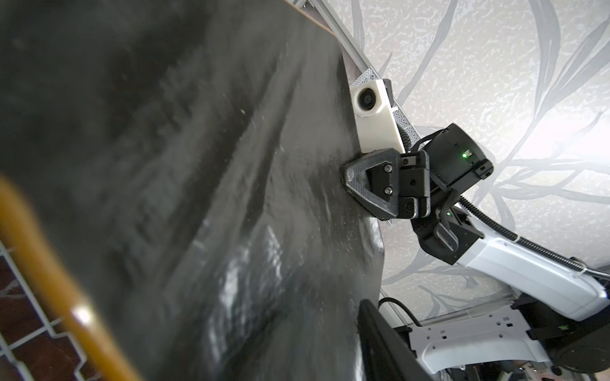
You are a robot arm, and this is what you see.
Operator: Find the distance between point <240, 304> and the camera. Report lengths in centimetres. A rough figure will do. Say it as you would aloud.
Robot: seven centimetres
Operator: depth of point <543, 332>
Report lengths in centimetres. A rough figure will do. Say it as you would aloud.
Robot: thirty-two centimetres
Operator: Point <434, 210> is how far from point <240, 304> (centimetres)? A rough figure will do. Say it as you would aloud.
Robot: twenty-eight centimetres
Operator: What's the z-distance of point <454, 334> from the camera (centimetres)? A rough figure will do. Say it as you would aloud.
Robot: forty centimetres
